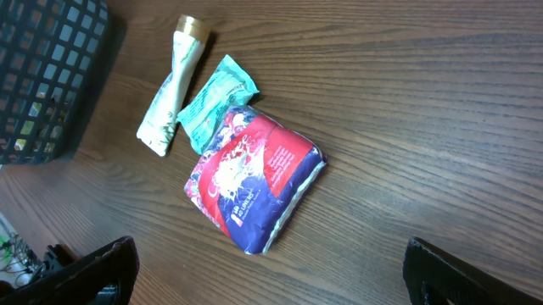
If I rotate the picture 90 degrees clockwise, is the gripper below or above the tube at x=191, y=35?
below
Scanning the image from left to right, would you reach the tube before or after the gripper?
before
